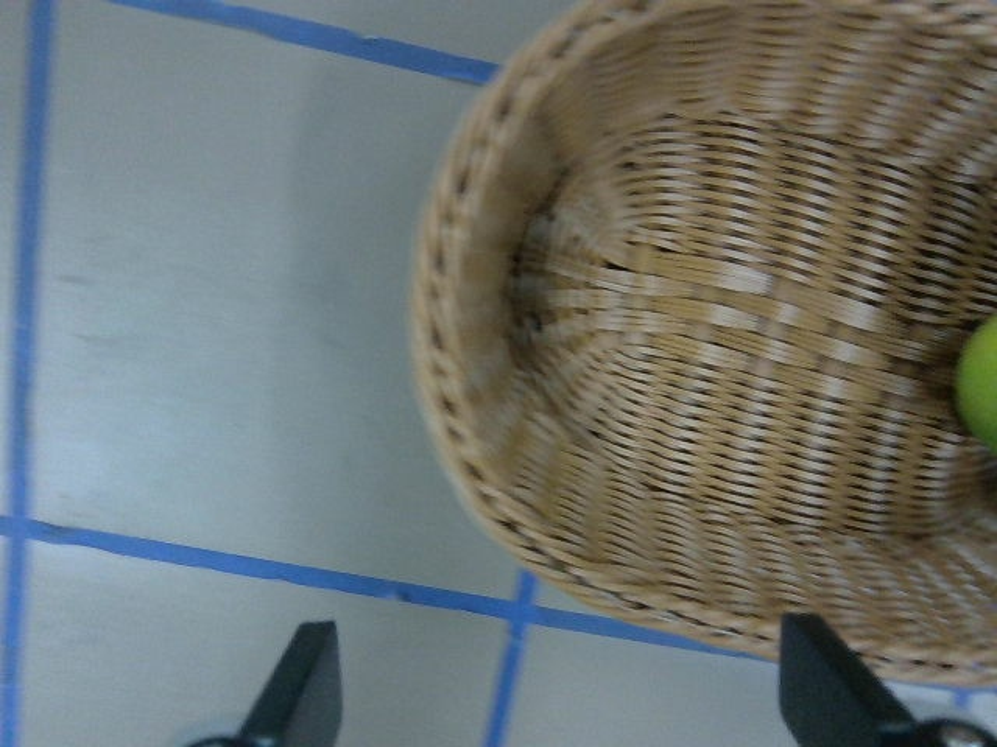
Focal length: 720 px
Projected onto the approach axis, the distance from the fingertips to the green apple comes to 15.8 centimeters.
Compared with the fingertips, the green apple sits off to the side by 18.9 centimeters right.
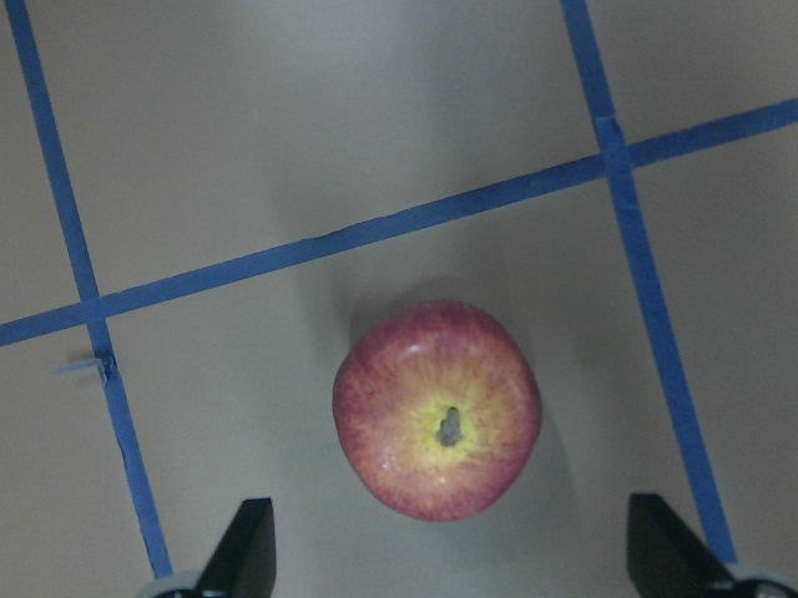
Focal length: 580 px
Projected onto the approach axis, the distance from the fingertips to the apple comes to 4.8 centimeters.
